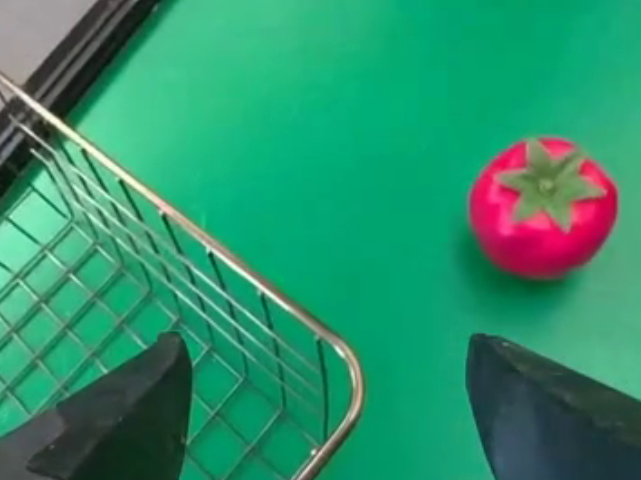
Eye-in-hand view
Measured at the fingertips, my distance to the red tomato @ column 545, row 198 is 0.21 meters.
